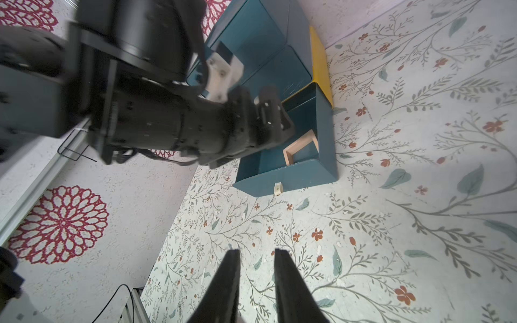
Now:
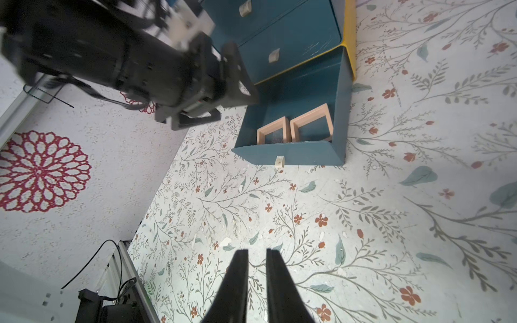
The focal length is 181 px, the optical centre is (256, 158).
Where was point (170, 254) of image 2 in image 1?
[181, 293]
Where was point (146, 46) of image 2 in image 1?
moved
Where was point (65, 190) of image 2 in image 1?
[84, 239]
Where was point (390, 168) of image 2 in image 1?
[370, 175]
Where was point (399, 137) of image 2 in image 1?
[374, 147]
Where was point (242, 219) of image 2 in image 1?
[246, 245]
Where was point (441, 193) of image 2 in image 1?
[417, 191]
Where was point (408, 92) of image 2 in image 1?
[376, 108]
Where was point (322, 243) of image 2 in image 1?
[320, 256]
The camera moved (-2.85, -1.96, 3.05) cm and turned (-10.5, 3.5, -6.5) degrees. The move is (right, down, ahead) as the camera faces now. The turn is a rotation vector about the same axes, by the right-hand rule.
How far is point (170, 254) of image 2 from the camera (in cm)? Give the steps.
Match in image 1: (181, 293)
Lens distortion: small, but non-square pixels can throw off triangulation
Estimated depth ≈ 43.3 cm
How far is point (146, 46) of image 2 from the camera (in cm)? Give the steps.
Match in image 1: it moved, so can't triangulate
Estimated depth ≈ 16.8 cm
